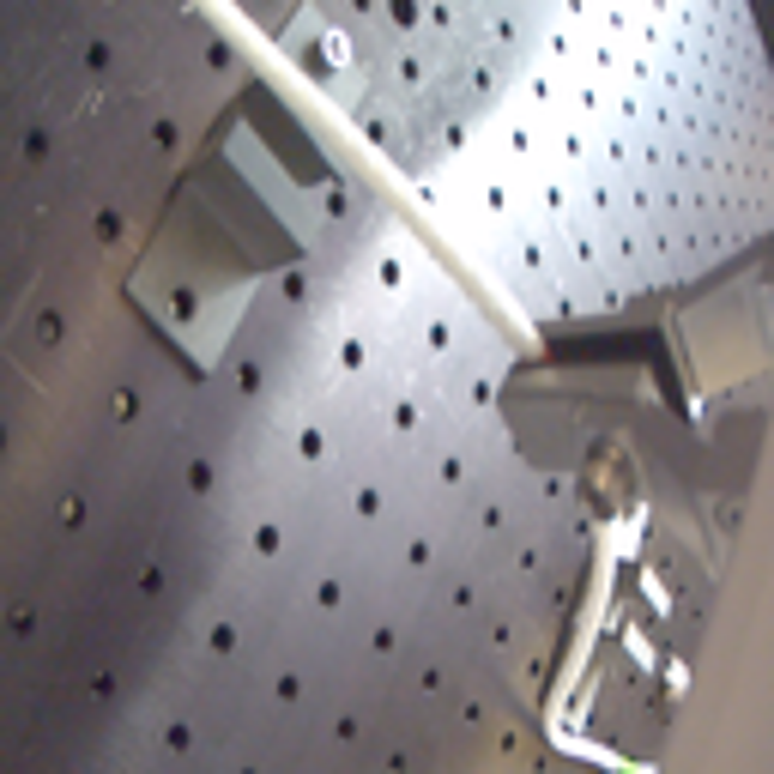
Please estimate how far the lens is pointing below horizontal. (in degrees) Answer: 54°
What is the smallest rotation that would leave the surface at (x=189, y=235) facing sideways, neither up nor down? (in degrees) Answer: 89°
